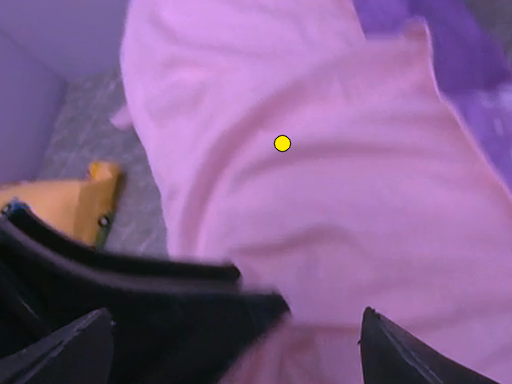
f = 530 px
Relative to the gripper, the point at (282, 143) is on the right.
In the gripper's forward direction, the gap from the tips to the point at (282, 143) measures 17.1 cm.
